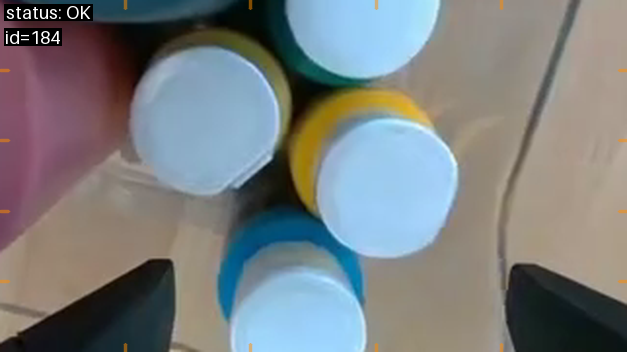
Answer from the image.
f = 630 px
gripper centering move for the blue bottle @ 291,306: left by 0.008 meters, down by 0.008 meters
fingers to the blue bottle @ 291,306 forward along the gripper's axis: 0.008 meters
